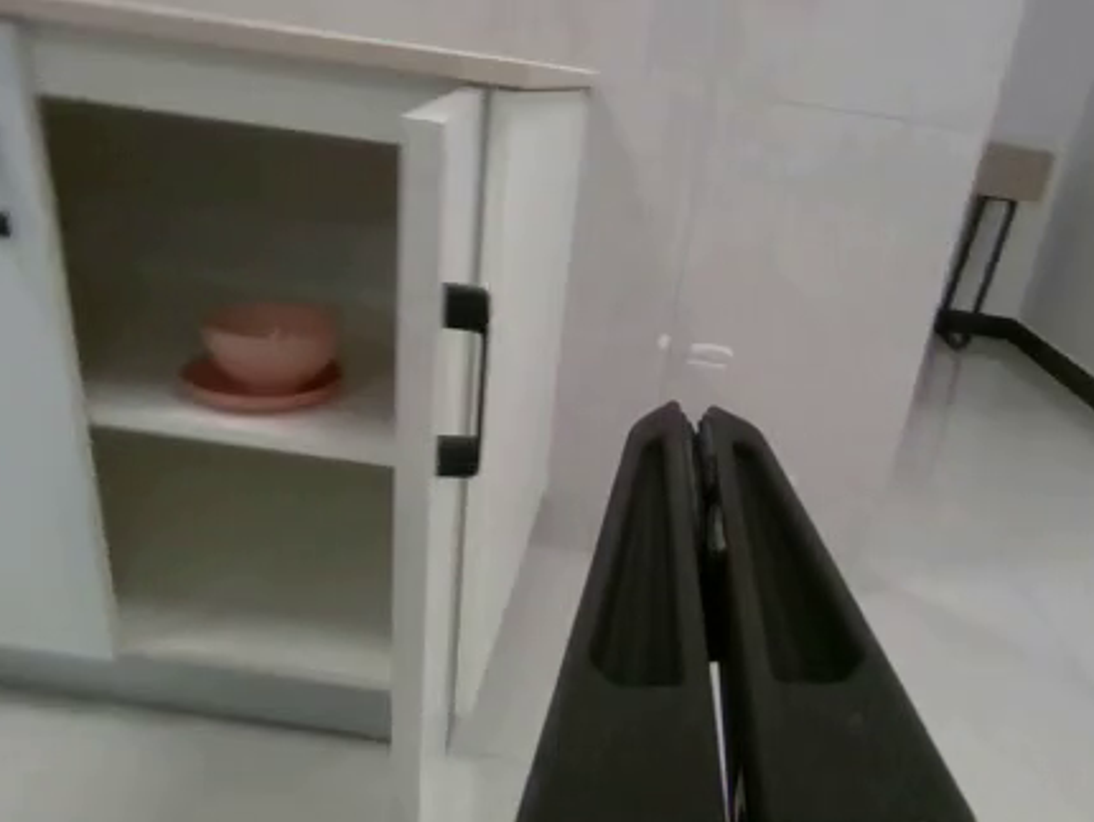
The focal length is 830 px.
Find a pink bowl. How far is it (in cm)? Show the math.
Location: (270, 339)
Endpoints: (209, 348), (334, 348)
Size in the image = 334 − 209 = 125 px
Actual size ≈ 12.7 cm
Depth = focal length × actual size / size in the image = 830 × 12.7 / 125 = 84.3 cm
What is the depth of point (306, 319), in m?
0.952
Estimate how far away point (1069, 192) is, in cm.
270.9
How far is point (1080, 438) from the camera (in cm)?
216.9
